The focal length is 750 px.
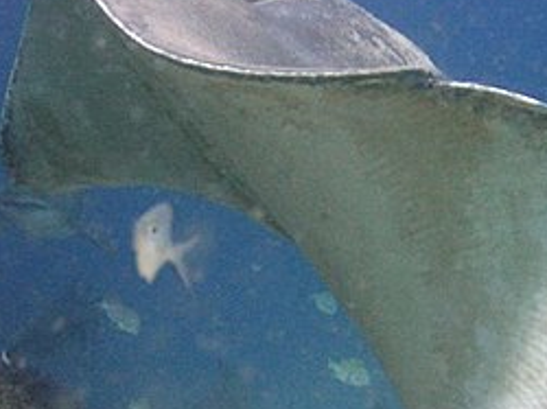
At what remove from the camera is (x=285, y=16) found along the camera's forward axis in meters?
3.04

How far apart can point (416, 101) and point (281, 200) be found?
91 centimetres

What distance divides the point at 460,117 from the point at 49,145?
2.41 meters

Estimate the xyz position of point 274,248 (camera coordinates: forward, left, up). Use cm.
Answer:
(6829, -18, -390)

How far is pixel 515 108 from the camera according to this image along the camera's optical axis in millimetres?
1812

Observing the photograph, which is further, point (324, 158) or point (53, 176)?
point (53, 176)

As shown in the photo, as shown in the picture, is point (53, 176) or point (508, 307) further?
point (53, 176)

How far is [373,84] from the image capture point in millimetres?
1829

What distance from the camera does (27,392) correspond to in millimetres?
7444

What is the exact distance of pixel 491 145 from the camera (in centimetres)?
189

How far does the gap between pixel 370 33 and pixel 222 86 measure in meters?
1.56

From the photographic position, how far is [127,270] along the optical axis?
73164 mm

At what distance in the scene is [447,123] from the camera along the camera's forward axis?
1909 millimetres

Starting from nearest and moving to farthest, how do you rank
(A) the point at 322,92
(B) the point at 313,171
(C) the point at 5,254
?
(A) the point at 322,92
(B) the point at 313,171
(C) the point at 5,254

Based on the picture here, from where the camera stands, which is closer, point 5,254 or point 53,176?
point 53,176

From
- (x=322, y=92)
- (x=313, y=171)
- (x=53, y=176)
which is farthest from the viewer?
(x=53, y=176)

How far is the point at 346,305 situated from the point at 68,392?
23.5ft

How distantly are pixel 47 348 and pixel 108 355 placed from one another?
148ft

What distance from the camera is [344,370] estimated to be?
1287 cm

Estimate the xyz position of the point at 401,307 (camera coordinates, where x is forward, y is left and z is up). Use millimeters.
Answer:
(2279, -393, -311)

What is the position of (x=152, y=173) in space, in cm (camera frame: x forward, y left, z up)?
(364, 58, 15)

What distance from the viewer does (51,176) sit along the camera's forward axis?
12.6ft

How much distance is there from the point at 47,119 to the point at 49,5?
2.43 ft
